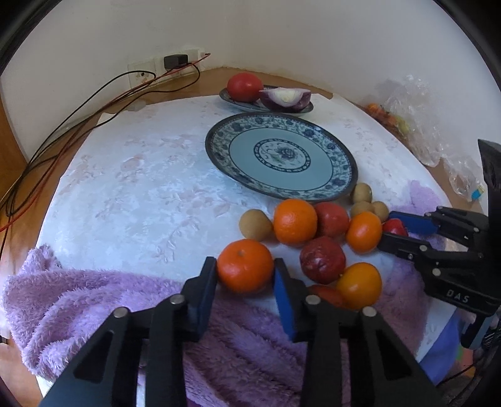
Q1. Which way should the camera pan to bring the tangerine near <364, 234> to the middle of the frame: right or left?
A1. right

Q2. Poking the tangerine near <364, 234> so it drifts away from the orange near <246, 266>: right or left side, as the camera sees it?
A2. left

